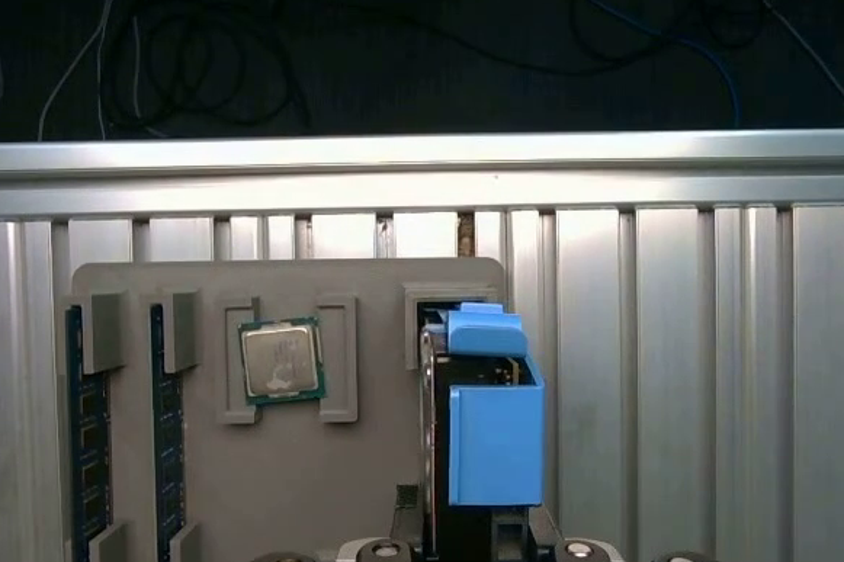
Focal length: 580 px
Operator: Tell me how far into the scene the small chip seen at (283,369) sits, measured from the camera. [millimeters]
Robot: approximately 261 millimetres
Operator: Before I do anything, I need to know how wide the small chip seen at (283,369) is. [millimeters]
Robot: approximately 34 millimetres
